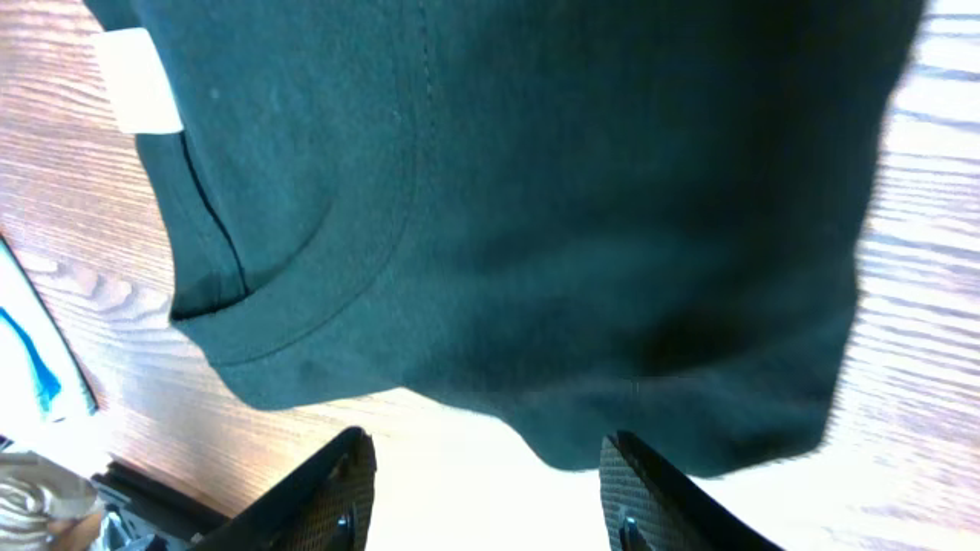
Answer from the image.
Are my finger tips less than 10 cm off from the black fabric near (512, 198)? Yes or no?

yes

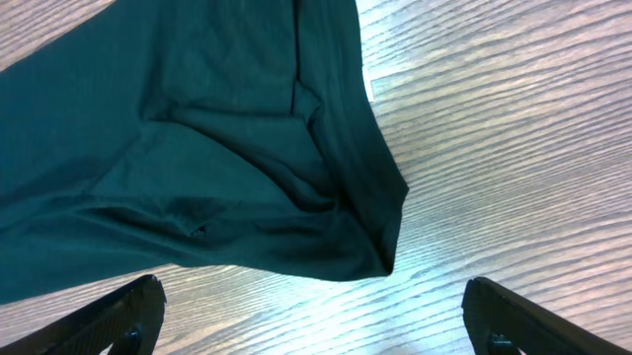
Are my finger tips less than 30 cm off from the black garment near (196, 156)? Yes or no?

yes

